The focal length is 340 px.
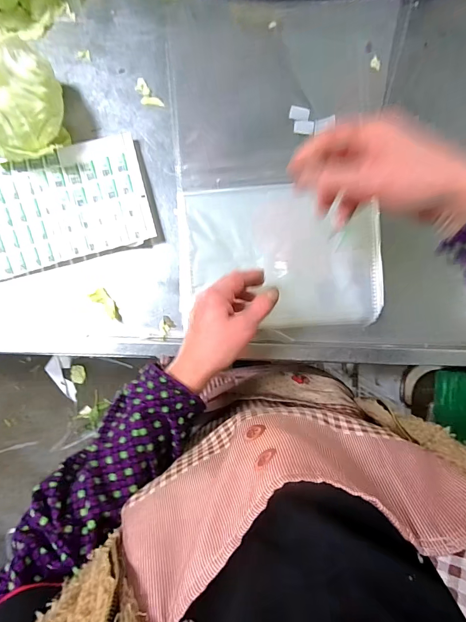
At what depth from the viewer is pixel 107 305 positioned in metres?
0.451

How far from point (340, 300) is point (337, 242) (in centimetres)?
7.4

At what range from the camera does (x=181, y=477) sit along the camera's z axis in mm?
246

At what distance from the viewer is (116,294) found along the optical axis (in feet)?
1.484

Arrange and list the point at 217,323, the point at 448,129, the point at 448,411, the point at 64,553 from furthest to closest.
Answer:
the point at 448,411, the point at 448,129, the point at 217,323, the point at 64,553

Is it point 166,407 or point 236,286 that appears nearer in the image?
point 166,407

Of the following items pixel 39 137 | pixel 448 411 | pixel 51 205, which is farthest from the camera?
pixel 448 411

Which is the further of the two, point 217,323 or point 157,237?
point 157,237

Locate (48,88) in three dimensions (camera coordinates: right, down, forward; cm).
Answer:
(-19.9, -23.7, 37.4)

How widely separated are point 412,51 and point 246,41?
21.2cm

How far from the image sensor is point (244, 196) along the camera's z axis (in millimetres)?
454

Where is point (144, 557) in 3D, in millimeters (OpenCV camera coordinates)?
(-54, 150, 199)

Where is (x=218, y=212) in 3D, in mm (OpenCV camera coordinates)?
(-20, -125, 451)

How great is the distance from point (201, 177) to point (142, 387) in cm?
28.1

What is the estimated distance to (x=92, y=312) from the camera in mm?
454

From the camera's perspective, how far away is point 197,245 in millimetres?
450

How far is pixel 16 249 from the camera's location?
1.402 ft

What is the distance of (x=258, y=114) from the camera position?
464mm

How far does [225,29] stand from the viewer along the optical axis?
460 millimetres

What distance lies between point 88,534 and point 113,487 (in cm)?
3.8

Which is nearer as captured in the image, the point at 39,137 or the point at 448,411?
the point at 39,137

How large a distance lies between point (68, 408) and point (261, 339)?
3.240ft

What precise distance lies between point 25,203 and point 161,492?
0.383 meters
